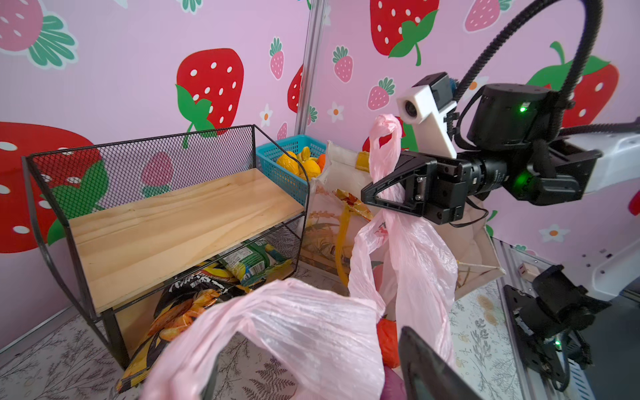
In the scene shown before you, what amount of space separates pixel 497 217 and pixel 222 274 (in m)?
0.82

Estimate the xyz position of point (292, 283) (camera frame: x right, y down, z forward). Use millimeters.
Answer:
(-10, 38, 122)

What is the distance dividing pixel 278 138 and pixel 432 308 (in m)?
0.68

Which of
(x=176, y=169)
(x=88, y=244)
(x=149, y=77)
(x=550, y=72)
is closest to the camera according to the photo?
(x=88, y=244)

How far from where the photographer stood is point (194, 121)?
1.545 feet

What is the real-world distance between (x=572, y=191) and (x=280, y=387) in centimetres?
45.3

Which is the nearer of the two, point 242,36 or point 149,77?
point 149,77

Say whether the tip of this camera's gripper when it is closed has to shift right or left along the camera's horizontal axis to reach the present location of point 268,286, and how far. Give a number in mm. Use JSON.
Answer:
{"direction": "left", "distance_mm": 21}

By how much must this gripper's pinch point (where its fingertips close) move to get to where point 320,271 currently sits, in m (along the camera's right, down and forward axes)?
(0.023, 0.080, 0.414)

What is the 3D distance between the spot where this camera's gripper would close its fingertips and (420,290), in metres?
0.21

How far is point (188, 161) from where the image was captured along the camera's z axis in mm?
487

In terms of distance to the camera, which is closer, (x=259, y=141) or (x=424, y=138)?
(x=424, y=138)

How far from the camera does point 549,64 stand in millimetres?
514

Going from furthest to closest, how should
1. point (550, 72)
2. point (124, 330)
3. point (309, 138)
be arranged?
point (309, 138)
point (550, 72)
point (124, 330)

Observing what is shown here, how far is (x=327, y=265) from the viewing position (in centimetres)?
49.4

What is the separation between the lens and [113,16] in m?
0.30

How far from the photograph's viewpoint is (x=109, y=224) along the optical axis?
0.964 feet

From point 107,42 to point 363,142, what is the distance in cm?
67.3

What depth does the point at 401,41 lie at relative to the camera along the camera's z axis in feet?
2.03

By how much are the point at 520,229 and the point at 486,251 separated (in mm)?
514

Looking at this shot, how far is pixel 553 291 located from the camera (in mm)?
428

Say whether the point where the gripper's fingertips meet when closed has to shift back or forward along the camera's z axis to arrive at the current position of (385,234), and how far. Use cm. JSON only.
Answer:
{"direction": "forward", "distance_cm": 19.9}

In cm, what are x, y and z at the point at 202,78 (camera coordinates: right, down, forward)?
(-21.7, -24.7, 44.8)

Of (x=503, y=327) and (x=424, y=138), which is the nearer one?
(x=424, y=138)

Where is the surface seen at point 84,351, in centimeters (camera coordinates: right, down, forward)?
(-33.1, 19.3, 32.5)

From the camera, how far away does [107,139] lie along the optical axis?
1.142 ft

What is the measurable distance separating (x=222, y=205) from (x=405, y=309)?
11.72 inches
